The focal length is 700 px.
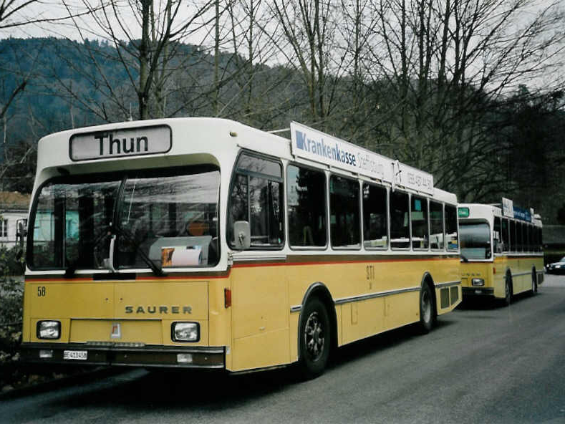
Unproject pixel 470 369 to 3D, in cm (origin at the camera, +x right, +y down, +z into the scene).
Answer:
(241, 201, 897)

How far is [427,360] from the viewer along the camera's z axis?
9.79 m

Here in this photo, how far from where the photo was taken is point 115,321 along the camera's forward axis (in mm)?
6731

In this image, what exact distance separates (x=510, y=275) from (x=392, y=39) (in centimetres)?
788

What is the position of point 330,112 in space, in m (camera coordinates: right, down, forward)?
(1.13, -2.34, 16.46)

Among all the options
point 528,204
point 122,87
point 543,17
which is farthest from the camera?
point 528,204

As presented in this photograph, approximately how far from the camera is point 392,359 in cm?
996

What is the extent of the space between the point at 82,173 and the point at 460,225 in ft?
45.4

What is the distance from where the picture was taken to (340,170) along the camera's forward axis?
9.29 meters

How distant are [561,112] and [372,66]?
653 centimetres

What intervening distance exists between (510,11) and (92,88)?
49.1ft

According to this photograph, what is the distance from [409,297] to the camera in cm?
1207

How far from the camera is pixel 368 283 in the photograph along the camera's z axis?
33.1 ft

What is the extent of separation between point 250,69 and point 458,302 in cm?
719

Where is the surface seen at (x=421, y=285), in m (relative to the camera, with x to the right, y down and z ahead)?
(2.54, 1.34, 12.80)

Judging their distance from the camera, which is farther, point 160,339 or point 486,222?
point 486,222

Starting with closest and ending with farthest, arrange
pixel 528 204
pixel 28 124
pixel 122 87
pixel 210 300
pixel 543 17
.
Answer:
pixel 210 300 → pixel 28 124 → pixel 122 87 → pixel 543 17 → pixel 528 204

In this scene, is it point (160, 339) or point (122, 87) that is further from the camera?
point (122, 87)

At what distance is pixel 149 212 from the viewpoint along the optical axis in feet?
22.3

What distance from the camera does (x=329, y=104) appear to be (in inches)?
644

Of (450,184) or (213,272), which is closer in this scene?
(213,272)

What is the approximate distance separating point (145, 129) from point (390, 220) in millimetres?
5285

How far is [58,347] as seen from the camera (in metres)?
6.89
